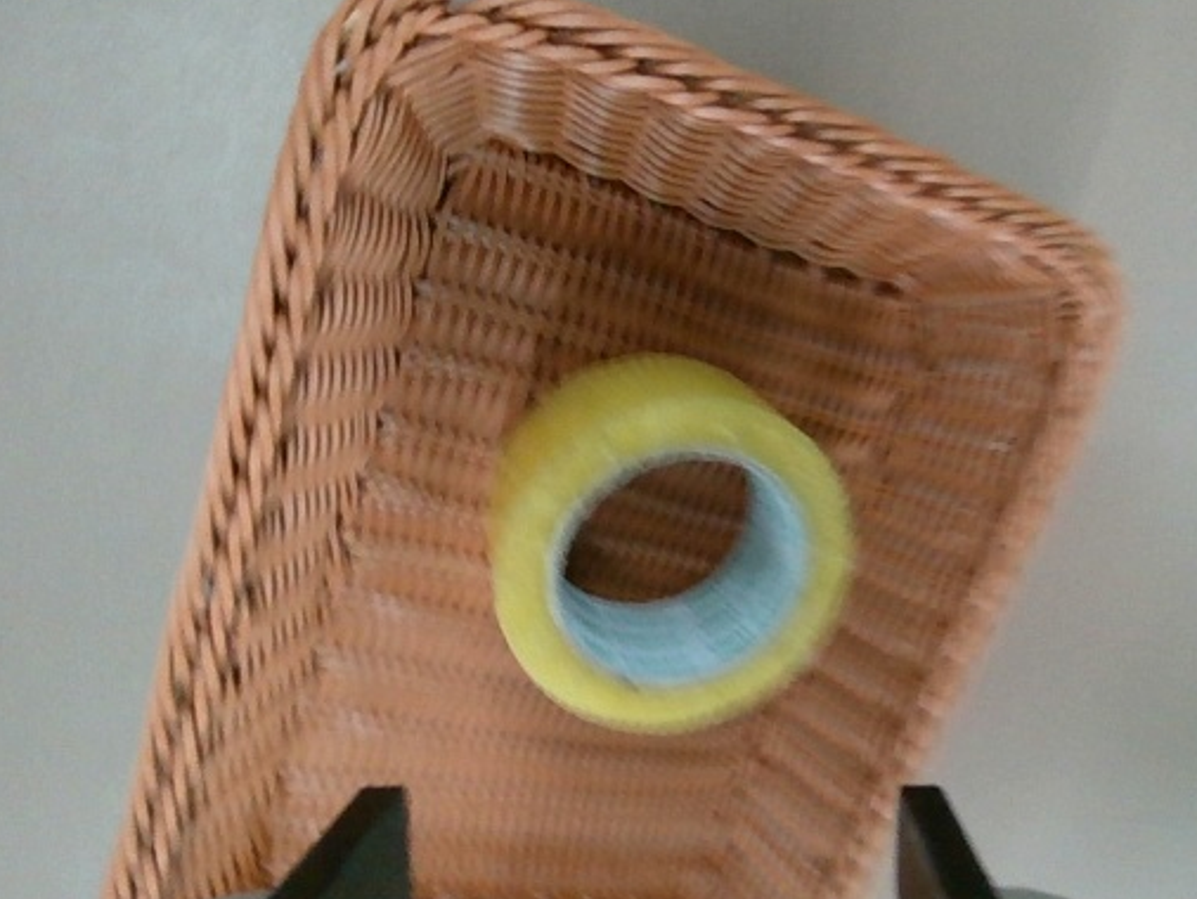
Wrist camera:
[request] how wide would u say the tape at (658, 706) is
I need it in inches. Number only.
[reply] 4.3
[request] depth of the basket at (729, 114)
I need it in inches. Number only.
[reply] 9.1
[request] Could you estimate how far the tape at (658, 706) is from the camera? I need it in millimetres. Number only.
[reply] 290
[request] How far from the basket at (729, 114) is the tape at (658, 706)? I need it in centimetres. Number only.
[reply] 17.6
